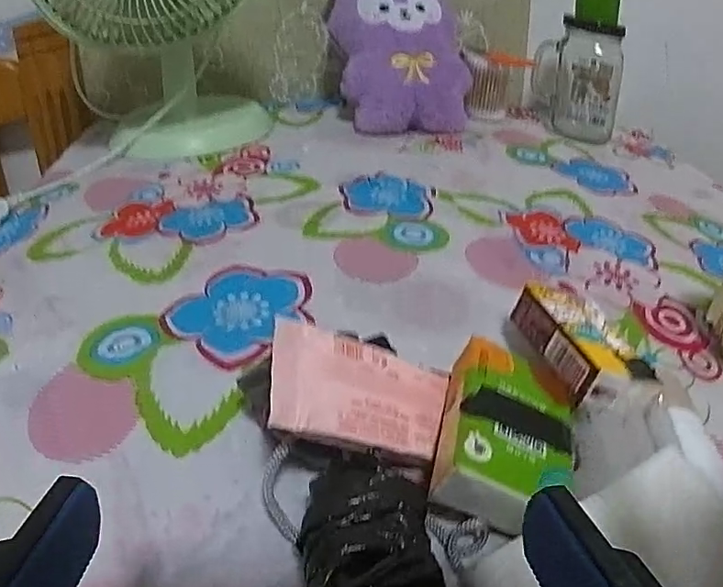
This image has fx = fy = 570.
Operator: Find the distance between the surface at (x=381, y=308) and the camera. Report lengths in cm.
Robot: 31.3 cm.
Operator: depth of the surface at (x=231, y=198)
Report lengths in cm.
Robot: Approximately 43.0 cm.
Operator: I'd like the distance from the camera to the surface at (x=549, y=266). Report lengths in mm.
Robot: About 361 mm from the camera.
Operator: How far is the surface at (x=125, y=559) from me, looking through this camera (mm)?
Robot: Approximately 177 mm.
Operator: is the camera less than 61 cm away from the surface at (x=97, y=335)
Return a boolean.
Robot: True
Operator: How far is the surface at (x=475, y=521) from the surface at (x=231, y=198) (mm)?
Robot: approx 320 mm
